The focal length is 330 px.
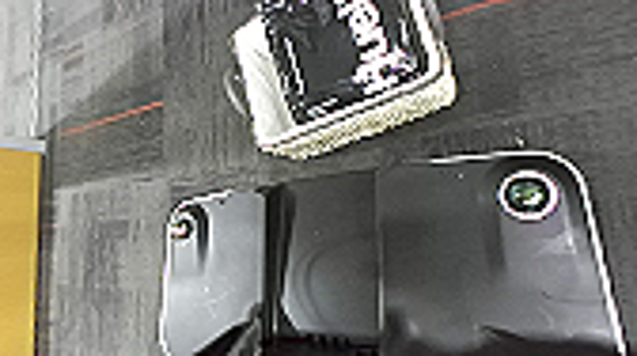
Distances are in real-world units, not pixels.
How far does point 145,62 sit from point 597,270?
1265 mm

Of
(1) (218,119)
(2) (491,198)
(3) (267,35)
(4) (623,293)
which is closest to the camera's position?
(2) (491,198)

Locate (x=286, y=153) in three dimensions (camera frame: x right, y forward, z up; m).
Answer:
(-0.051, 0.734, 0.061)

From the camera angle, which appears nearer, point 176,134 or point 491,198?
point 491,198

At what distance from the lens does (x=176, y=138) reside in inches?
40.78

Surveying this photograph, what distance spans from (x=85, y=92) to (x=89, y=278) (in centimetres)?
71.2

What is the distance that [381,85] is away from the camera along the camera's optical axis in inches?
23.91

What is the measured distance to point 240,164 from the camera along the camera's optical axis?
0.912 meters

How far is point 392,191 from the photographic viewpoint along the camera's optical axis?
1.471ft

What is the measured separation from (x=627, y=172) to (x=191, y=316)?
763mm

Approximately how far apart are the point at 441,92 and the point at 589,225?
1.084ft

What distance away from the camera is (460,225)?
1.291ft

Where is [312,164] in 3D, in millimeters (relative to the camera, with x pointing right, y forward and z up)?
(9, 808, 40)

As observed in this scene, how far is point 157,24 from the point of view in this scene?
3.651 feet

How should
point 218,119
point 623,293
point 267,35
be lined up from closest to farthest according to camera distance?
1. point 623,293
2. point 267,35
3. point 218,119

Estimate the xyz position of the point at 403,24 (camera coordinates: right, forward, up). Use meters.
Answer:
(0.164, 0.573, 0.272)

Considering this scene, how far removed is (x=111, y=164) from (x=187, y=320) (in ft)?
2.756

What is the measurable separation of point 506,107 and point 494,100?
25 millimetres

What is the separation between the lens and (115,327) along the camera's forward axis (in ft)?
3.630

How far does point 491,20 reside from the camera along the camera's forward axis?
0.644m

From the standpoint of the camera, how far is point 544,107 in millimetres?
594

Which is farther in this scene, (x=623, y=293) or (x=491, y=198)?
(x=623, y=293)

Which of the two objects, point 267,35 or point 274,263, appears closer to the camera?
point 274,263
